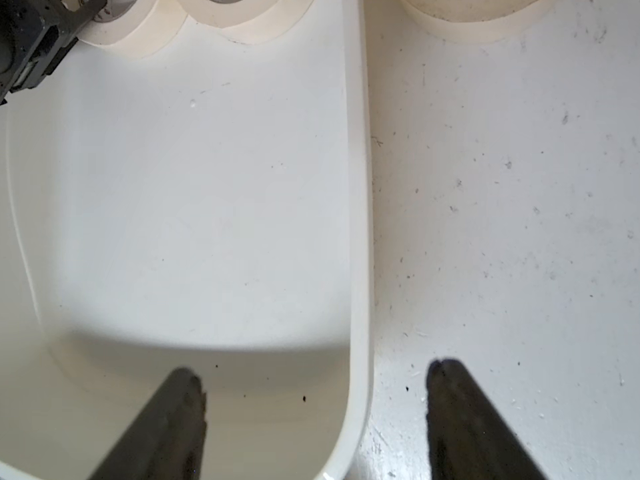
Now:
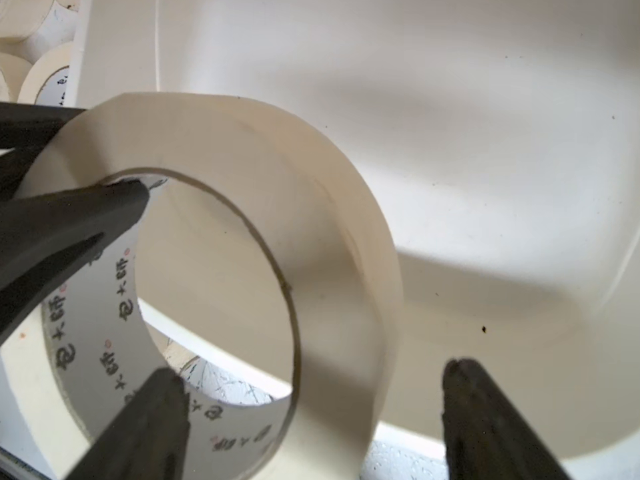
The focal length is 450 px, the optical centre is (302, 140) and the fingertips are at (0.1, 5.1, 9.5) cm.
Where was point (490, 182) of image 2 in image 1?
[283, 270]
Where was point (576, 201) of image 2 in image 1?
[336, 257]
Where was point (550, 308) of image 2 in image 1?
[343, 360]
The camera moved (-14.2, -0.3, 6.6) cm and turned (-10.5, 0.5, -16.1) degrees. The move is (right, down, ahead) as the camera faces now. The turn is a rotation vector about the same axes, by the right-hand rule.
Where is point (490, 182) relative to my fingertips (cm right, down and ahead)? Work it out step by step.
Match in image 1: (283, 270)
Lens distortion: small
Corrected for the turn = (283, 270) rotated by (10.5, -0.5, 16.1) degrees = (257, 175)
Parallax in x = 257 - 490 = -233 px
Pixels from centre = 257 - 302 = -45 px
Depth = (focal length * move right - pixels from centre * move ahead) / parallax = (450 * (-14.2) - (-45) * 6.6) / (-233) = (-6390 - (-297)) / (-233) = -6093 / (-233) = 26.2 cm
Right of the camera = (x - centre x) * depth / focal length = (490 - 302) * 26.2 / 450 = 10.9 cm
Down from the camera = (y - centre y) * depth / focal length = (182 - 140) * 26.2 / 450 = 2.4 cm
From the fingertips = (right, down, depth) - fingertips = (10.9, 2.4, 26.2) - (0.1, 5.1, 9.5) = (10.8, -2.7, 16.7) cm
Between the fingers? no
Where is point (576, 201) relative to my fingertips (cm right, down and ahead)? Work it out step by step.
Match in image 1: (336, 257)
Lens distortion: small
Corrected for the turn = (336, 257) rotated by (10.5, -0.5, 16.1) degrees = (310, 177)
Parallax in x = 310 - 576 = -266 px
Pixels from centre = 310 - 302 = 8 px
Depth = (focal length * move right - pixels from centre * move ahead) / parallax = (450 * (-14.2) - 8 * 6.6) / (-266) = (-6390 - 52.8) / (-266) = -6442.8 / (-266) = 24.2 cm
Right of the camera ≈ 14.8 cm
Down from the camera ≈ 3.0 cm
From the fingertips = (right, down, depth) - fingertips = (14.8, 3.0, 24.2) - (0.1, 5.1, 9.5) = (14.7, -2.1, 14.7) cm
Between the fingers? no
